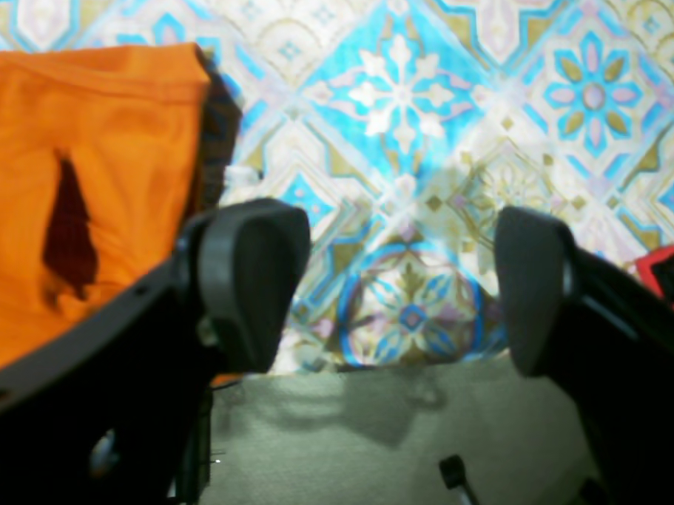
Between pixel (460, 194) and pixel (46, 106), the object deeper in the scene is pixel (460, 194).
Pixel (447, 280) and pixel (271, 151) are 12.5 cm apart.
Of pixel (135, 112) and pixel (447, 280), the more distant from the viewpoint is pixel (447, 280).
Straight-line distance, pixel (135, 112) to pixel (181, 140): 2.5 cm.
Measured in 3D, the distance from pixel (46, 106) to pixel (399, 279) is 18.9 cm.
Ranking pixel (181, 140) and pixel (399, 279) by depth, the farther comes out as pixel (399, 279).
